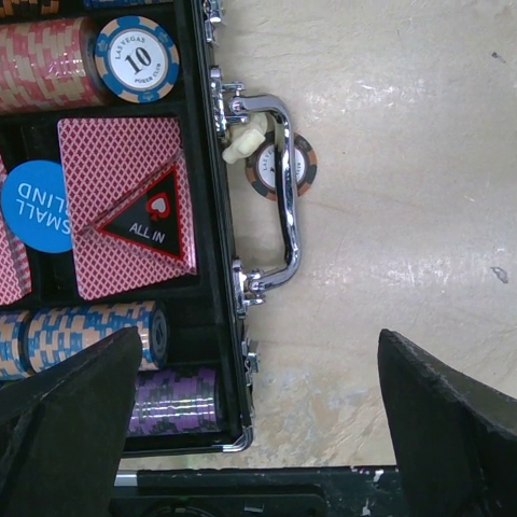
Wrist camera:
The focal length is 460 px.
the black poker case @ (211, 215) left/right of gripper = Left
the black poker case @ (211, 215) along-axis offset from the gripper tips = 9.0 centimeters
